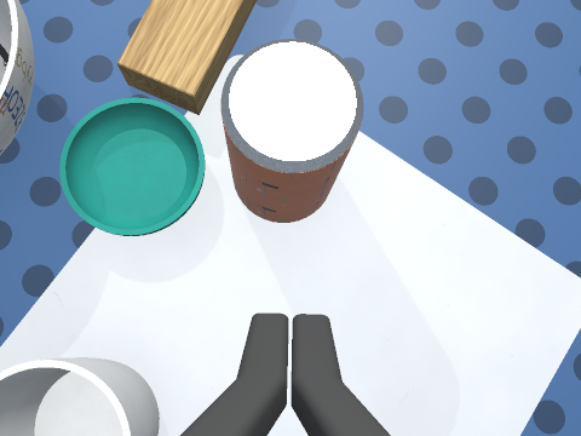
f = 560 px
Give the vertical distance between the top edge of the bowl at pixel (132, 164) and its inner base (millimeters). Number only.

19

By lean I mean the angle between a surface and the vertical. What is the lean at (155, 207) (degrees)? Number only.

89

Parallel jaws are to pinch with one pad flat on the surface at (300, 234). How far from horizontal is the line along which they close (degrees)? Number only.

90

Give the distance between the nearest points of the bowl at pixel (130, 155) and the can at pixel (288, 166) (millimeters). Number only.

16

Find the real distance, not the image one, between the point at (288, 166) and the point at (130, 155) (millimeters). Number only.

157

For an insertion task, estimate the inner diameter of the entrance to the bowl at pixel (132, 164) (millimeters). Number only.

82

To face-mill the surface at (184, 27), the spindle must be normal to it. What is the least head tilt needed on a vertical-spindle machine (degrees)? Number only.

0

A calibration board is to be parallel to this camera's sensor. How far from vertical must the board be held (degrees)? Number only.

78

